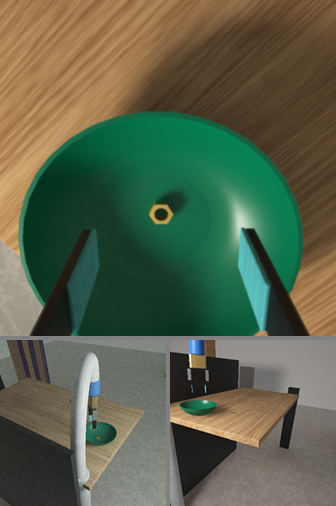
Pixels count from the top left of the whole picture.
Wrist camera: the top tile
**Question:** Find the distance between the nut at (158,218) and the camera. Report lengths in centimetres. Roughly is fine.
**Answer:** 25 cm

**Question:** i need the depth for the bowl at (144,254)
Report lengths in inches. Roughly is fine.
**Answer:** 10 in

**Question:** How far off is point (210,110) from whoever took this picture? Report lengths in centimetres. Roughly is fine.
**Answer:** 23 cm

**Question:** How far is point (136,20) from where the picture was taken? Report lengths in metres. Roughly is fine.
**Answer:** 0.22 m

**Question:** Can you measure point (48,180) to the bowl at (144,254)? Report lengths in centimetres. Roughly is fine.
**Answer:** 10 cm

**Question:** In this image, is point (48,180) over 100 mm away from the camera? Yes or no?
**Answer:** yes

